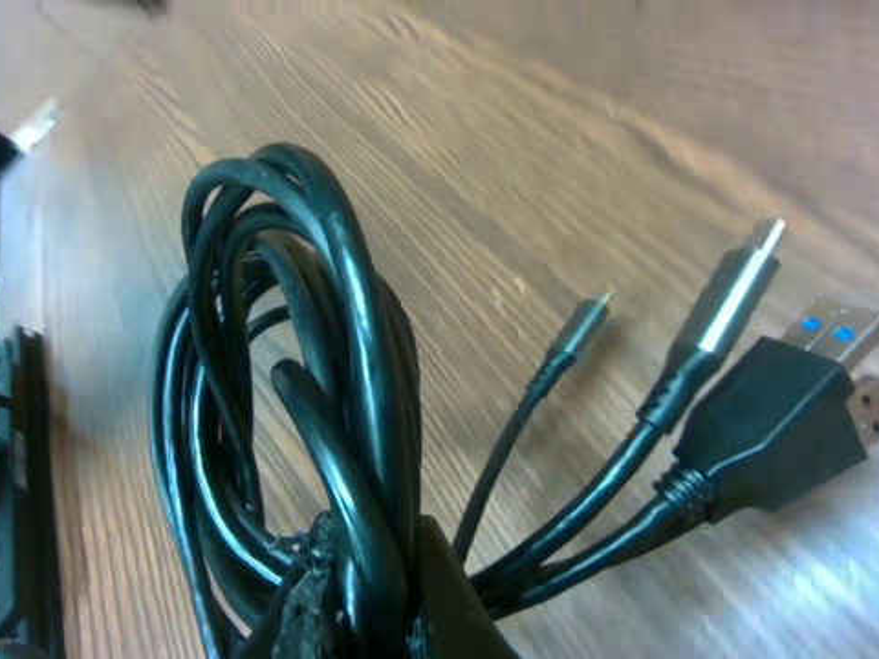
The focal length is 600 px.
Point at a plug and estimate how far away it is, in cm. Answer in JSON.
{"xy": [786, 423], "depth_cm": 11.9}
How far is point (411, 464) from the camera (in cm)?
8.2
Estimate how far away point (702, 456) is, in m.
0.125
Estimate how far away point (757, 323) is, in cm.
18.4
